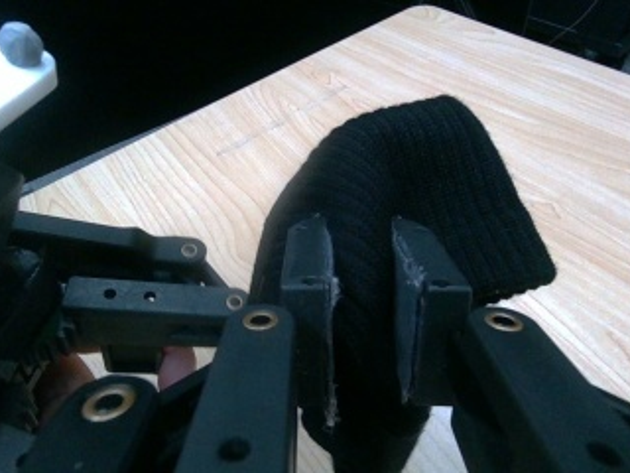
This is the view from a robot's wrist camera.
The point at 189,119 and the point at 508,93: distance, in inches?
From the point at 189,119 to the point at 508,93 it is 12.1in.
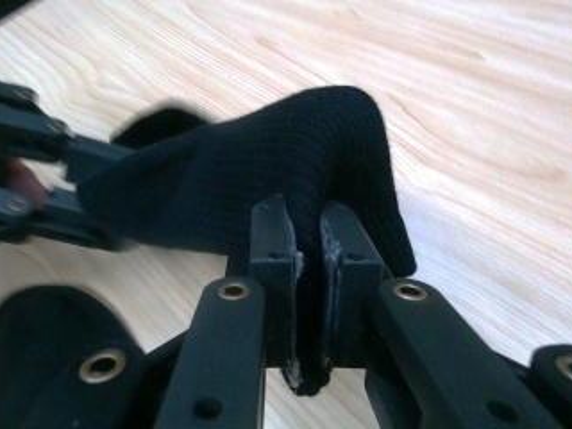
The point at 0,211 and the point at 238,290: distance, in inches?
From the point at 0,211 to the point at 238,290 it is 4.9in.
